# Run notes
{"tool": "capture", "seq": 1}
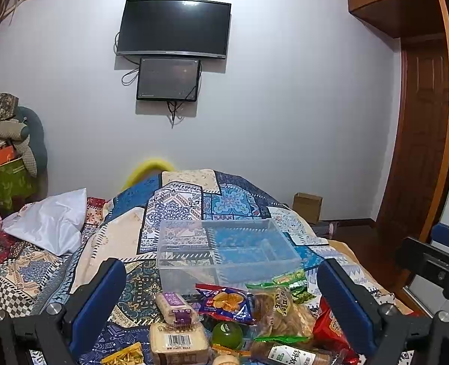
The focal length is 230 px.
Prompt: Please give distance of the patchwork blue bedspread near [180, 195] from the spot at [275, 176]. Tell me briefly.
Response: Estimated: 114.7 cm.

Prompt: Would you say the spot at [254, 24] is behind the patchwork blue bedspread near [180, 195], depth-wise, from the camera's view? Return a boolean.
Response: true

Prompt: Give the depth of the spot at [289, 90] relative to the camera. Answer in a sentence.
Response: It's about 153.9 cm away.

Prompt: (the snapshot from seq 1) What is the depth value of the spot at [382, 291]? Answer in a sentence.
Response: The camera is 38.3 cm from the spot at [382, 291].

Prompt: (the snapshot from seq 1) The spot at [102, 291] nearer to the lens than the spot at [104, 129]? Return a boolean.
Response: true

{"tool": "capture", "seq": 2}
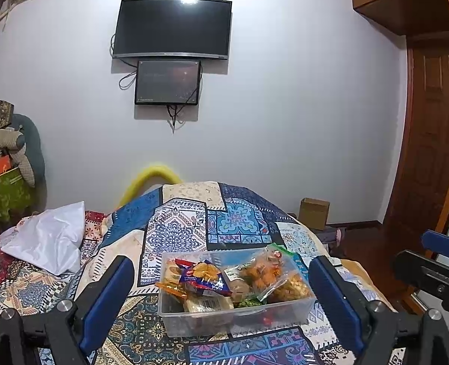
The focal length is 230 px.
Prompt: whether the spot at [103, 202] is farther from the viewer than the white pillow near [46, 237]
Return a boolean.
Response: true

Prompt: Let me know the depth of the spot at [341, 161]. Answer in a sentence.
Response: It's roughly 170.3 cm from the lens.

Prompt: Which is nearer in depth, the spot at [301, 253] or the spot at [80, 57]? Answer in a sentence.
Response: I'd say the spot at [301, 253].

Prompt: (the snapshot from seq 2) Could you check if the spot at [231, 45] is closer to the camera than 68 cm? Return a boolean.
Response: false

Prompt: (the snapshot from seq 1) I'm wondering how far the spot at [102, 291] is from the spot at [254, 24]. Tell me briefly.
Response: Around 175.1 cm.

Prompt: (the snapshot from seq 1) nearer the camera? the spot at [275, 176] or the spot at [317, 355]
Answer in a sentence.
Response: The nearer one is the spot at [317, 355].

